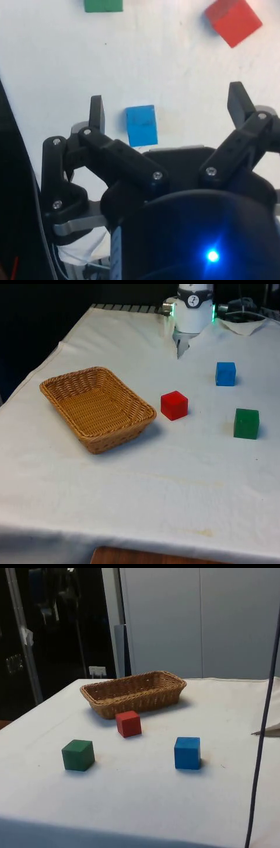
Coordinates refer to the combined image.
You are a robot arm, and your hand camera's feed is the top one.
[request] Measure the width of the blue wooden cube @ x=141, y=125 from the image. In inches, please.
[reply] 1.9 in
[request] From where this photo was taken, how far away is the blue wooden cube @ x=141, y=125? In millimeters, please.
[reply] 588 mm
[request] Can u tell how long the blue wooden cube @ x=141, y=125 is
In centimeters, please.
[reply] 6.8 cm
